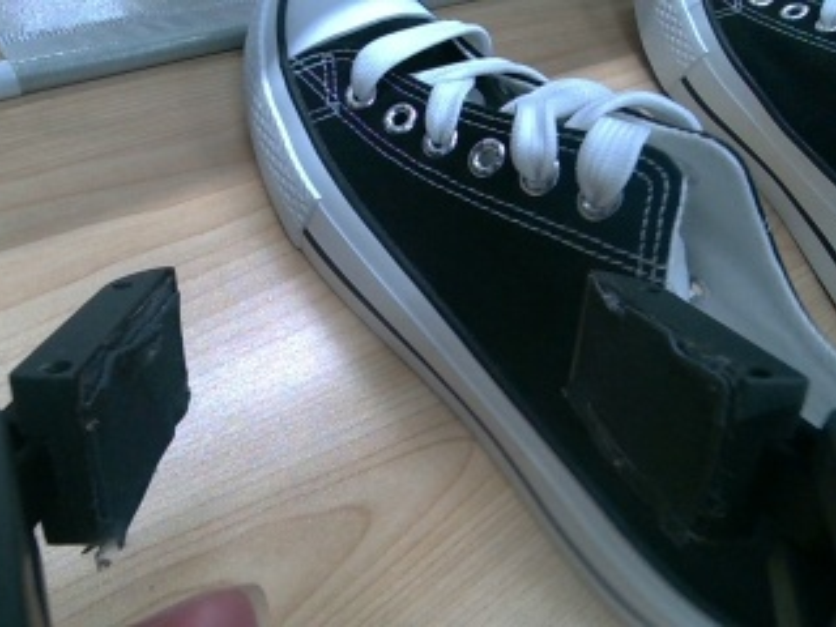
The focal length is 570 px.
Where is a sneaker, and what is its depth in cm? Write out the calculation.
Location: (474, 181)
Edges: (431, 384), (712, 138)
Apparent size = √((712 − 431)² + (384 − 138)²) = 373 px
Real size ≈ 9.5 cm
Depth = focal length × real size ÷ apparent size = 570 × 9.5 ÷ 373 = 14.5 cm
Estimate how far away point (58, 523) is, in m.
0.077
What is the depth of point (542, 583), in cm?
15.6
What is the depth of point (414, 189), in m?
0.165
